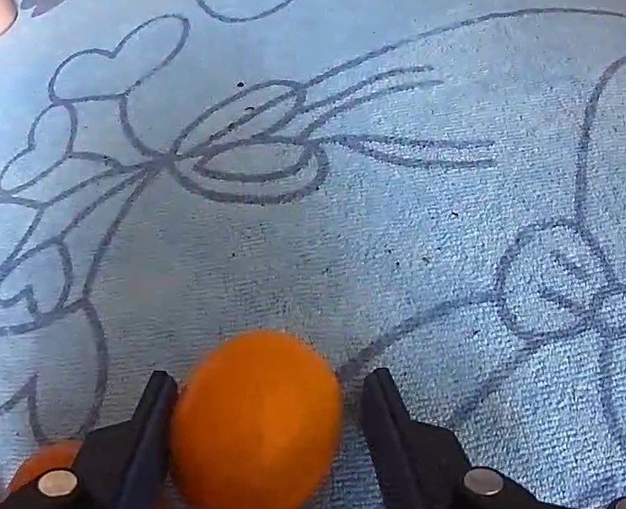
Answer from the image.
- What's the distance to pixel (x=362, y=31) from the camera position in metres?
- Depth: 0.211 metres.
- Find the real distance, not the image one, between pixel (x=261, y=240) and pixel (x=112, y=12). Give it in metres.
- Estimated: 0.201 metres.
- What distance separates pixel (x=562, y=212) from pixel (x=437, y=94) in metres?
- The distance is about 0.066 metres.
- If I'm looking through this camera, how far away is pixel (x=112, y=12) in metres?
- 0.264 metres, roughly.
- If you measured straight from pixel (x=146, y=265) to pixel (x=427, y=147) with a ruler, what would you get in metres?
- Roughly 0.100 metres.
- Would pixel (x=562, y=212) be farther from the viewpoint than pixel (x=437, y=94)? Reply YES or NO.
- NO
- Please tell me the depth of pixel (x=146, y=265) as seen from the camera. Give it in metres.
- Roughly 0.159 metres.
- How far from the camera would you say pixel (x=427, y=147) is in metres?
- The camera is 0.170 metres from pixel (x=427, y=147).
